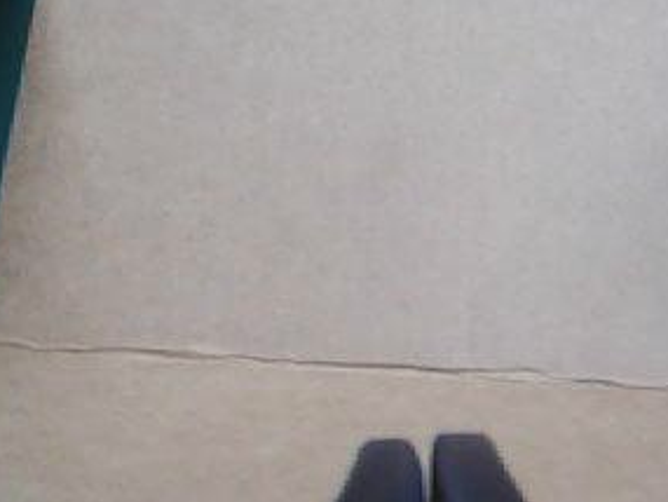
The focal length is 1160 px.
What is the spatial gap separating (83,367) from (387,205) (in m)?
0.07

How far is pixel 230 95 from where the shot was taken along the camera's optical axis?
0.24 metres

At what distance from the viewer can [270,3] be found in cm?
24.2

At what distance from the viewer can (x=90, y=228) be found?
0.779 ft

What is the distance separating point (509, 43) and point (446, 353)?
6.3cm

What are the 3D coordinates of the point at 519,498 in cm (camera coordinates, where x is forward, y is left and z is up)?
(10.1, -1.6, -2.2)

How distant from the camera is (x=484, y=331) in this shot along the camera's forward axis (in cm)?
21.3

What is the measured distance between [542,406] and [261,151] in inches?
3.06

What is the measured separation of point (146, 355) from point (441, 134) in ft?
0.23

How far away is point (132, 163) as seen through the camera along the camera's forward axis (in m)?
0.24

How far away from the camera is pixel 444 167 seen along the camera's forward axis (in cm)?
22.3

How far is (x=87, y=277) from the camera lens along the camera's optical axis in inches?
9.24

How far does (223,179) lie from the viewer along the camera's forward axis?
0.23 m

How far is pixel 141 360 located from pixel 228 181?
0.04m

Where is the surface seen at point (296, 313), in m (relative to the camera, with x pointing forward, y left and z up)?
(0.223, 0.007, -0.012)

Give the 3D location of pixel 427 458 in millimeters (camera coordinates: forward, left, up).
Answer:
(177, -14, -32)

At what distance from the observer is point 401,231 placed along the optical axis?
0.22 metres
